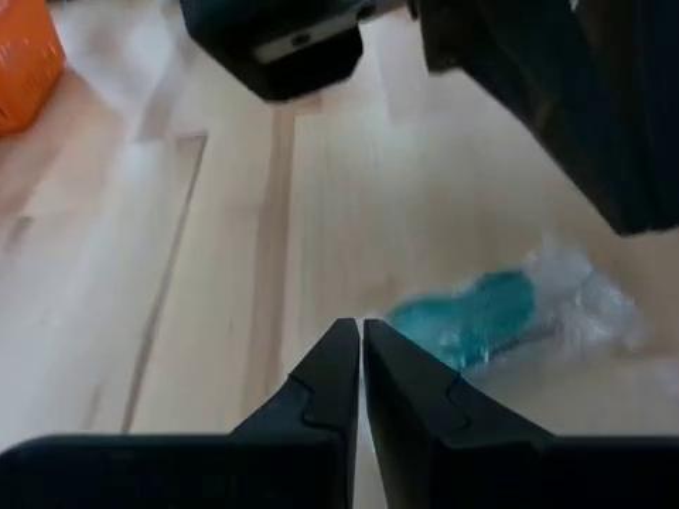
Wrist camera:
Estimate depth: the teal sweet at pixel (464, 325). I need it in metres. Roughly is fine.

0.12 m

Which way should I jog the tool to line it up with the teal sweet at pixel (464, 325), left or right?

right

